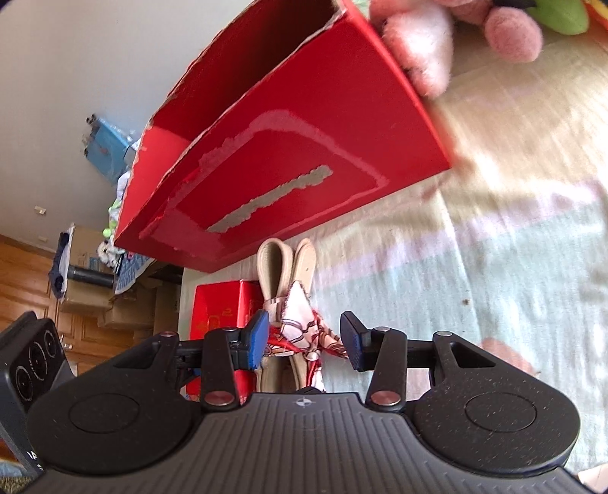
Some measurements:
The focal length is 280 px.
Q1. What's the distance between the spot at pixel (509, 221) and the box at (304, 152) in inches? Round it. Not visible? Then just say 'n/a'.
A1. 5 in

